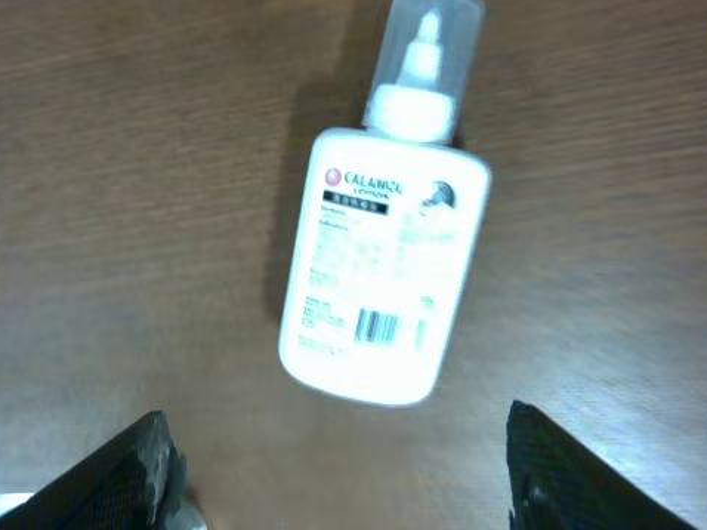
Question: Find the depth of the white bottle. Roughly is fine.
Answer: 159 mm.

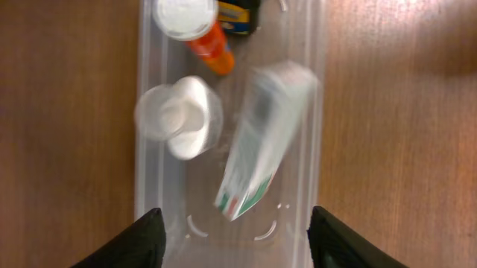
Question: Find the depth of the container at 184,17. Roughly is fine.
Answer: 135 mm.

